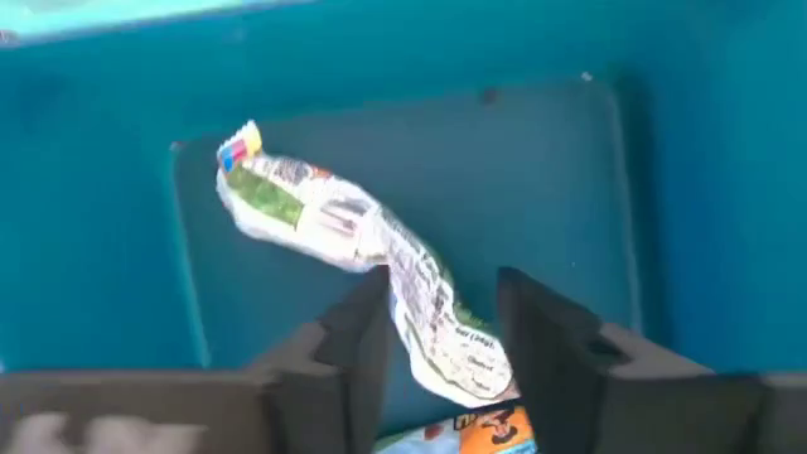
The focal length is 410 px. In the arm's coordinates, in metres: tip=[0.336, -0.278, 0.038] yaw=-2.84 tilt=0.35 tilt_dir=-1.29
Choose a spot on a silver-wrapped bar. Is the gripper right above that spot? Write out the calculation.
Silver-wrapped bar: at (416, 280)
Going straight down, the gripper lands at: (437, 284)
Error right in the picture: about -0.006 m
Error up in the picture: about 0.001 m
Picture right, in the arm's axes = (cos(yaw), sin(yaw)) = (cos(-2.84), sin(-2.84)) = (-0.955, -0.297)
Picture up, in the arm's axes = (-sin(yaw), cos(yaw)) = (0.297, -0.955)
Move = error right * picture right + error up * picture up = -0.006 * (-0.955, -0.297) + 0.001 * (0.297, -0.955) = (0.006, 0.001) m
Goal = tip + move = (0.336, -0.278) + (0.006, 0.001) = (0.342, -0.277) m
Distance to move = sqrt(0.006^2 + 0.001^2) = 0.006 m
Lined up (within 0.02 m)? 0.006 < 0.02, so yes
